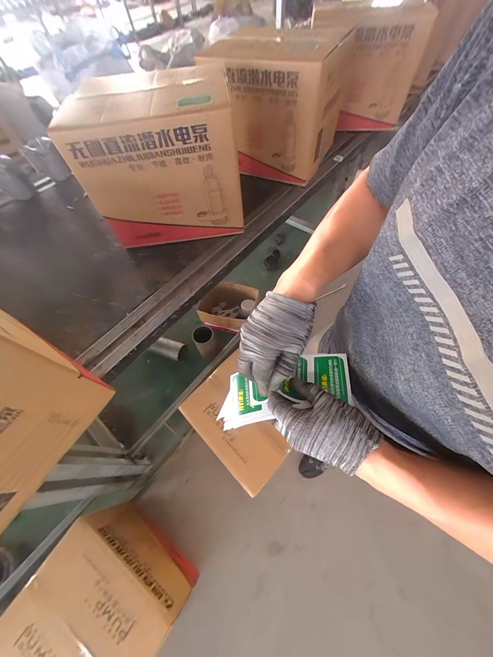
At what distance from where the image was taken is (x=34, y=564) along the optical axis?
89.1 centimetres

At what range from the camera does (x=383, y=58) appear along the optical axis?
932 mm

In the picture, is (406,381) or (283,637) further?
(283,637)

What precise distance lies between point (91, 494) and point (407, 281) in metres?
1.19

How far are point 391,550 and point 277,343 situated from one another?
1.25 m

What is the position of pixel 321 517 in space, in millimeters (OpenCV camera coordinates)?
(329, 830, 1047)

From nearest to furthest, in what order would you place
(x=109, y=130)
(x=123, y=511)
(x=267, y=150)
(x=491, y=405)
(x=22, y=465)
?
1. (x=491, y=405)
2. (x=22, y=465)
3. (x=109, y=130)
4. (x=267, y=150)
5. (x=123, y=511)

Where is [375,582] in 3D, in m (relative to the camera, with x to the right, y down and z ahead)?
(0.522, 1.033, 0.968)

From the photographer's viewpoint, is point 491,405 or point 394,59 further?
point 394,59

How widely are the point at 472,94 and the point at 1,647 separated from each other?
1473 mm

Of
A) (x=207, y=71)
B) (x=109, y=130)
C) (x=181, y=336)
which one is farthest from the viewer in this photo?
(x=181, y=336)

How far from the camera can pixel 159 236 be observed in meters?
0.84

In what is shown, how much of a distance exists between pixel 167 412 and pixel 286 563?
81.2 centimetres

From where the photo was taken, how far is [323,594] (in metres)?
0.97

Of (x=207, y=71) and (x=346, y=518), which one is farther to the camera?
(x=346, y=518)

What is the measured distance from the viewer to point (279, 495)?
3.638 feet

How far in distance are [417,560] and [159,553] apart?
3.339ft

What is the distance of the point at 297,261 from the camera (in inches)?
13.59

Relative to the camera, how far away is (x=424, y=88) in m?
1.28

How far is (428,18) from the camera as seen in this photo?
2.814 feet

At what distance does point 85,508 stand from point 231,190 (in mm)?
1351

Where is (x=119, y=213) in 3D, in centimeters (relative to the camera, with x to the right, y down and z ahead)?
(-39.4, -35.8, 73.9)

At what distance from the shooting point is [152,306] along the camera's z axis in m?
0.73
